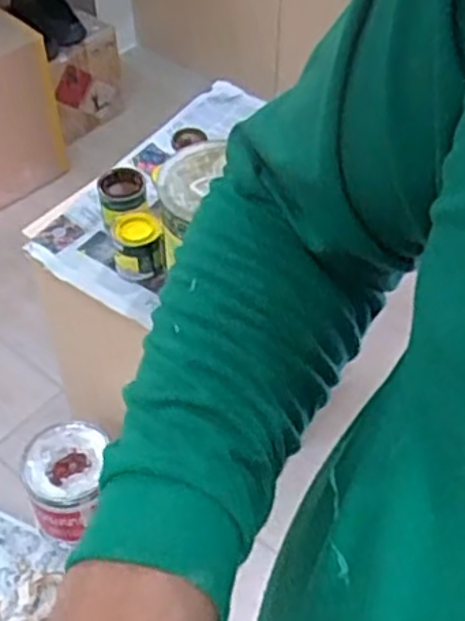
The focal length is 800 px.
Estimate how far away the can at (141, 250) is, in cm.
114.2
